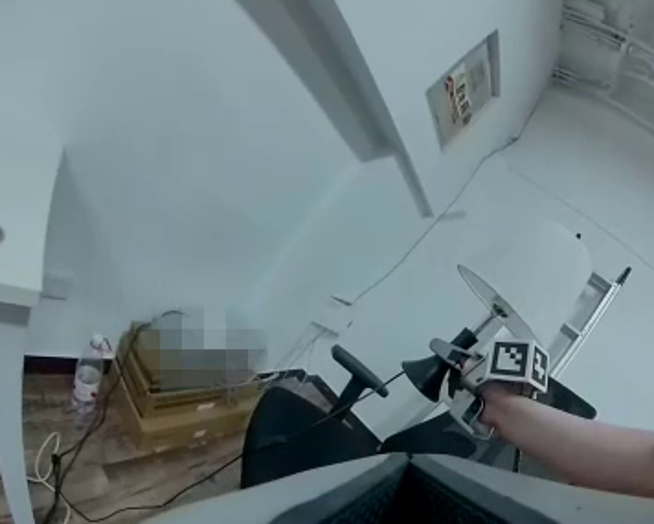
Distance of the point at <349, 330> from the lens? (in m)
1.78
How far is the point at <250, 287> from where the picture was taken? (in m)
1.29
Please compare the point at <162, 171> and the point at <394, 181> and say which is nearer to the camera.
point at <162, 171>
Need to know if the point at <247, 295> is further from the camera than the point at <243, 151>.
Yes.
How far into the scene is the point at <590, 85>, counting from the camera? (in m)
1.33
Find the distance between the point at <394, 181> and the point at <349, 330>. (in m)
0.95
